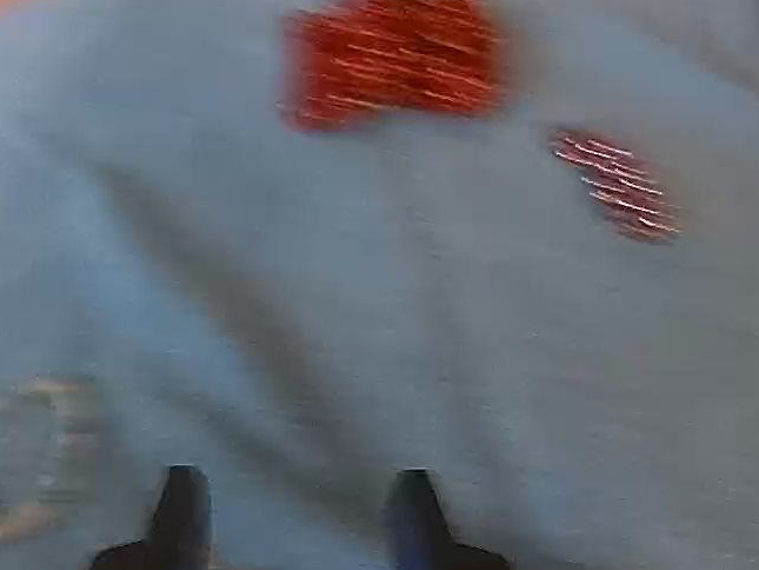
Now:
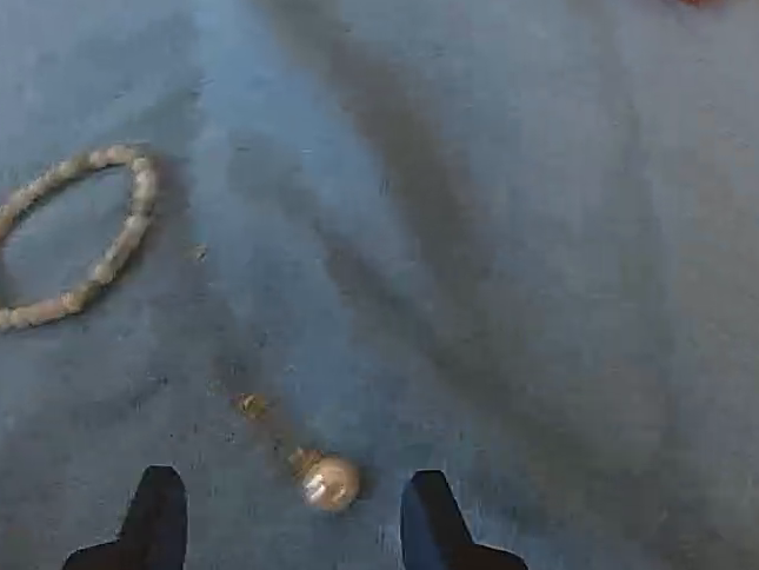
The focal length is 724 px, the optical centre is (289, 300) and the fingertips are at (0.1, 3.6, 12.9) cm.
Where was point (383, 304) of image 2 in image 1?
[270, 461]
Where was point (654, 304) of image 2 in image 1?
[476, 400]
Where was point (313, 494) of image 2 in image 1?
out of view
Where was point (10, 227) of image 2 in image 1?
out of view
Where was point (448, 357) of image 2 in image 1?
[326, 491]
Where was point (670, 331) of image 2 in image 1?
[495, 418]
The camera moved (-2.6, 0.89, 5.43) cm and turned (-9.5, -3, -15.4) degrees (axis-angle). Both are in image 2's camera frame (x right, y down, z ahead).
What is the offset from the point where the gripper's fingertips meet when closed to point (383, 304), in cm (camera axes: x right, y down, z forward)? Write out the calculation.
In image 1: (270, 461)
Lens distortion: small
With the camera's turn undone = (270, 461) rotated by (9.5, 3, 15.4) degrees = (282, 334)
Shift in x = 282 - 383 = -101 px
Pixels from centre = 282 - 289 = -7 px
Depth = (focal length * move right - pixels from centre * move ahead) / shift = (724 * (-2.6) - (-7) * 5.43) / (-101) = (-1882.4 - (-38.01)) / (-101) = -1844.39 / (-101) = 18.3 cm
Right of the camera = (x - centre x) * depth / focal length = (383 - 289) * 18.3 / 724 = 2.4 cm
Down from the camera = (y - centre y) * depth / focal length = (304 - 300) * 18.3 / 724 = 0.1 cm
From the fingertips = (right, down, depth) - fingertips = (2.4, 0.1, 18.3) - (0.1, 3.6, 12.9) = (2.3, -3.5, 5.4) cm
If I closed now, would that point be between the fingertips? no
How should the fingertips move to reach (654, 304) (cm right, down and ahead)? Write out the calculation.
In image 1: (476, 400)
Lens distortion: too large to triangulate
Estimated depth ~ 16.0 cm
Right of the camera ~ 8.9 cm
Down from the camera ~ 0.1 cm
From the fingertips = (right, down, depth) - fingertips = (8.9, 0.1, 16.0) - (0.1, 3.6, 12.9) = (8.8, -3.5, 3.1) cm
If I closed now, would that point be between the fingertips? no
